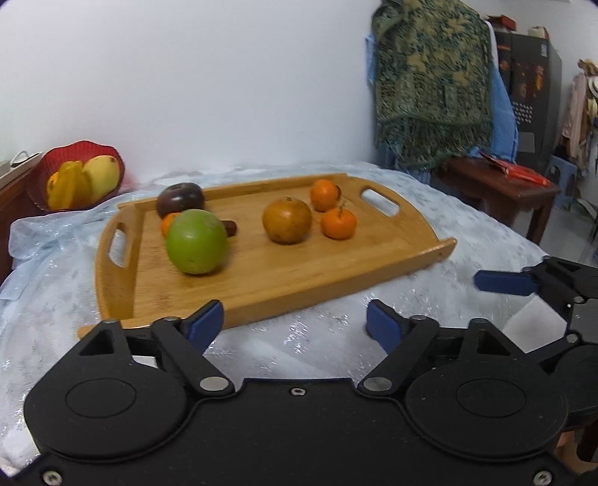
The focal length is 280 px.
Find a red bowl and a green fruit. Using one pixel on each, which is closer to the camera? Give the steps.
Red bowl: at (84, 150), depth ~ 45.9 cm
Green fruit: at (196, 240), depth ~ 22.6 cm
Compare the depths: 22.6 < 45.9
Closer to the camera: green fruit
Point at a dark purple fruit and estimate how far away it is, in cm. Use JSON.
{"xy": [183, 196], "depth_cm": 32.0}
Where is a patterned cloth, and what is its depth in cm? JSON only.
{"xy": [432, 56], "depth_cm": 66.2}
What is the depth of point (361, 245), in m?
0.312
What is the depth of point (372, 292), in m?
0.250
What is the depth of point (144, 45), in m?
0.460
